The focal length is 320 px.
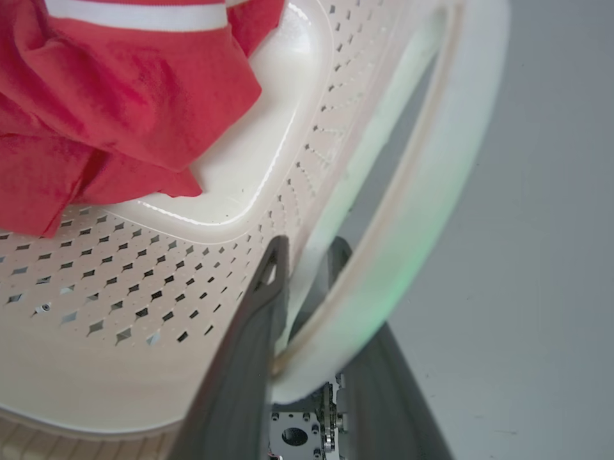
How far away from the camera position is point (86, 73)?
149mm

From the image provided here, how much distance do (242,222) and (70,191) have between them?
109 millimetres

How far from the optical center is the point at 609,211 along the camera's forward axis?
0.37 metres

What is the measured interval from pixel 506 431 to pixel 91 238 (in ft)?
1.76

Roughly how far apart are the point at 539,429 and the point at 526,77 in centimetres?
45.4

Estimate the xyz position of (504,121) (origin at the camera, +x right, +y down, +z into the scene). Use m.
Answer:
(0.219, -0.121, 0.348)

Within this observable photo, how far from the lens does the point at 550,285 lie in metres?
0.39

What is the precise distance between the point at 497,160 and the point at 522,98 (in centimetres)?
7.0

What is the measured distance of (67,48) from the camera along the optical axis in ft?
0.47

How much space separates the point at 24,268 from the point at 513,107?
45.5 cm

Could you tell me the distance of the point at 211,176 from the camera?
9.04 inches

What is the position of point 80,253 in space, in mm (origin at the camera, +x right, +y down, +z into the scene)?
(-144, 15, 197)

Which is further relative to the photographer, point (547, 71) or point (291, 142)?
point (547, 71)

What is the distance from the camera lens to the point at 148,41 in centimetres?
14.8

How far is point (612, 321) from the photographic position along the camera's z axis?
0.40 meters

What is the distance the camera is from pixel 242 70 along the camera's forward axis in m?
0.17

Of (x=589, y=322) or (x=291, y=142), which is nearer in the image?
(x=291, y=142)

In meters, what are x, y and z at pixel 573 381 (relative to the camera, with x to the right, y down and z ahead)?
(0.356, 0.204, 0.414)

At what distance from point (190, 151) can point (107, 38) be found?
0.212 ft

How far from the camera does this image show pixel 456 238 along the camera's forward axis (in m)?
0.38

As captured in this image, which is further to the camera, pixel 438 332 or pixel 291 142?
pixel 438 332
